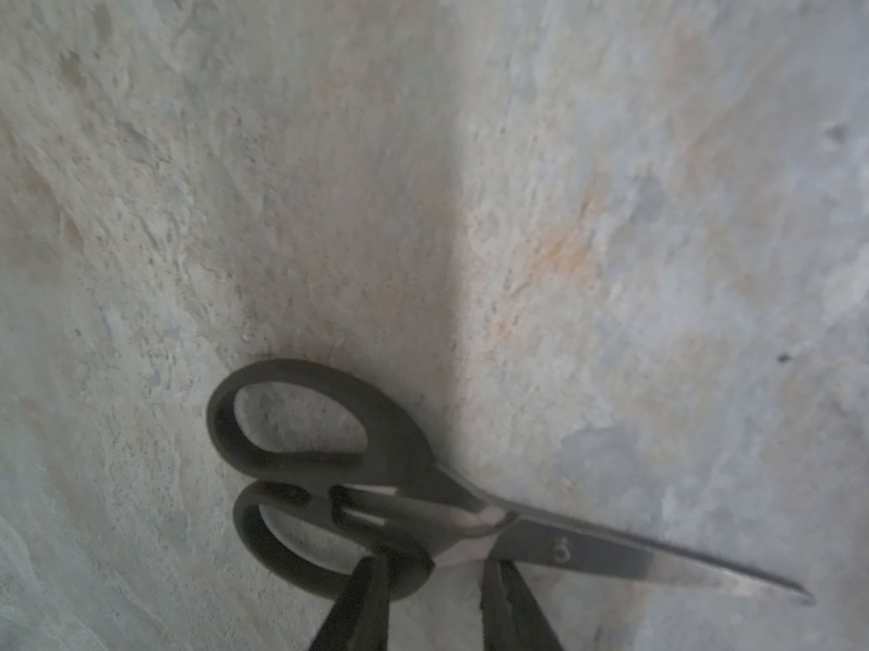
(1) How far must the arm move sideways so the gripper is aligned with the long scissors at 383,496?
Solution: Left: 0.5 in
